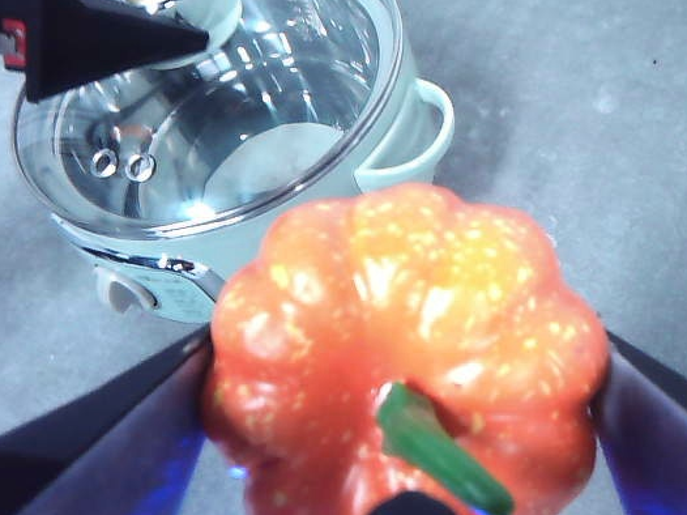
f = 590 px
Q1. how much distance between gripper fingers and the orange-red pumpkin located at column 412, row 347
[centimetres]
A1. 4.0

